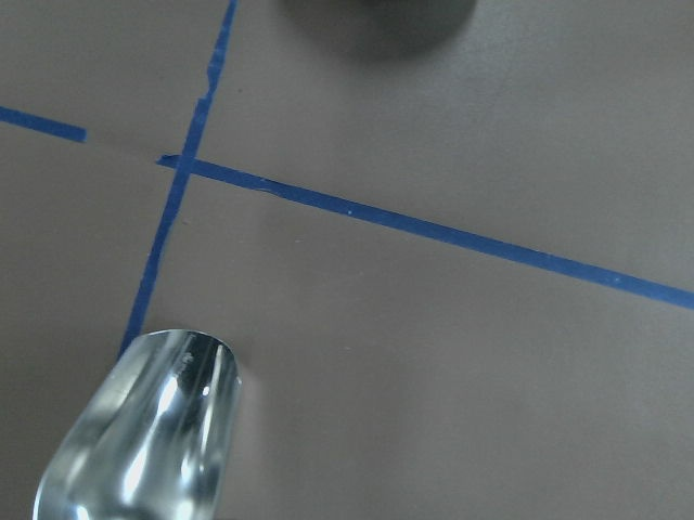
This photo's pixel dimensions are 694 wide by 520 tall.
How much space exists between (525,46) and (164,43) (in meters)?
0.242

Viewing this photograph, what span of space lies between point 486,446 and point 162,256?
0.240 meters

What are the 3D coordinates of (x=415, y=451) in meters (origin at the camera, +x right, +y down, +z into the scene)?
(0.042, 0.120, 0.311)

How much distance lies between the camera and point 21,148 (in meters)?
0.343

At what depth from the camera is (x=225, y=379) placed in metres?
0.314

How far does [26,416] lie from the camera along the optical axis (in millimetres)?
328

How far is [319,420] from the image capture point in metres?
0.316

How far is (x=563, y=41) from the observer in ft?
1.069

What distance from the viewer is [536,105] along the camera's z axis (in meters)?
0.324

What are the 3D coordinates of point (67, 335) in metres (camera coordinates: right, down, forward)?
(-0.185, 0.051, 0.331)

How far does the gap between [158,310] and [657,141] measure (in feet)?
1.110

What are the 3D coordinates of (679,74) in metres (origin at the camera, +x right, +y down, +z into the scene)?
(0.212, -0.118, 0.320)

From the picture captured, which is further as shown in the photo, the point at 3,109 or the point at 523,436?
the point at 3,109

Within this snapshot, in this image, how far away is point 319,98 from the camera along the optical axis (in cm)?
33.3

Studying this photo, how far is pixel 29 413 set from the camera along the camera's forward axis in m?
0.328

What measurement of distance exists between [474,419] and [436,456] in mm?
33

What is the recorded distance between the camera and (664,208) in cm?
31.4

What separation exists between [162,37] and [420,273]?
238 millimetres

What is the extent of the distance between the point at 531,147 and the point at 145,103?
25.8 cm

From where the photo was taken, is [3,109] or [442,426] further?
[3,109]
